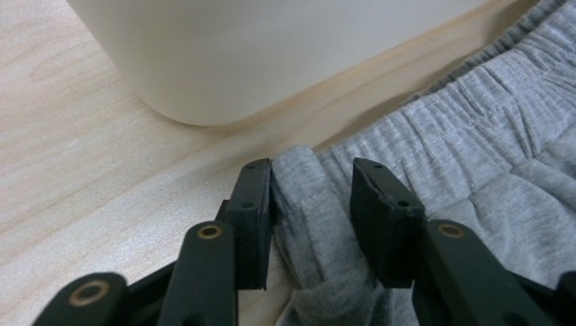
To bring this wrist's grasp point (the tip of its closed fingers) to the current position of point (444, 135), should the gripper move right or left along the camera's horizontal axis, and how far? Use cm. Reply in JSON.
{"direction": "right", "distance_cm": 4.9}

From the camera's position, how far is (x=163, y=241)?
0.345 ft

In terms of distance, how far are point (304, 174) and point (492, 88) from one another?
0.091 m

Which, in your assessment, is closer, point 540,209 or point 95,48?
point 540,209

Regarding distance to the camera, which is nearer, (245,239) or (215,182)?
(245,239)

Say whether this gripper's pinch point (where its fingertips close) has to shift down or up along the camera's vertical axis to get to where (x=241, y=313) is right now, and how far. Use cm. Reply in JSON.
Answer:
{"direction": "down", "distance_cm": 4.5}

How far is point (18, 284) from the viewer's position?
0.313 feet

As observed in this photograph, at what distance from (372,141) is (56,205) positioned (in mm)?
116

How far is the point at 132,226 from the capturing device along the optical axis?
106 millimetres

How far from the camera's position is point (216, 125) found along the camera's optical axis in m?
0.120

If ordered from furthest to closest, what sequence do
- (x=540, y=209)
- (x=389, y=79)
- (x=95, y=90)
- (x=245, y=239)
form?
(x=389, y=79)
(x=95, y=90)
(x=540, y=209)
(x=245, y=239)

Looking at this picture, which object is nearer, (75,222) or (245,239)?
(245,239)

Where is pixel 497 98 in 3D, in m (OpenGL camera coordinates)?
(0.087, 0.026, -0.120)

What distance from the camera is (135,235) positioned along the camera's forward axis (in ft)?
0.344

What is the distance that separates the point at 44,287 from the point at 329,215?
0.316 ft

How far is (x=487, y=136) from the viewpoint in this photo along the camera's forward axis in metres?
0.113

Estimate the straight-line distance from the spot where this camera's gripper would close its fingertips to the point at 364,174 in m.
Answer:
0.028

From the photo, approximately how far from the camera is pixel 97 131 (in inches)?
4.55

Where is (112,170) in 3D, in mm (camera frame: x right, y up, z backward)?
(-66, -3, -111)

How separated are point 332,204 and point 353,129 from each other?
0.047 m

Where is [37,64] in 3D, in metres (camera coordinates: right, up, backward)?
(-0.104, 0.041, -0.122)

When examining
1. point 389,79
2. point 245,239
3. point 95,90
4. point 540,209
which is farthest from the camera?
point 389,79

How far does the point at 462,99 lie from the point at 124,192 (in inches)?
5.46

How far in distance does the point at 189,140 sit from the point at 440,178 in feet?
0.313

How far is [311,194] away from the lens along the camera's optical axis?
0.309ft

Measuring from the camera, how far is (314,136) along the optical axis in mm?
127

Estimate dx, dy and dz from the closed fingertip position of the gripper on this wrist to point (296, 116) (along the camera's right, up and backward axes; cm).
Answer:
(-0.6, 2.7, -1.6)
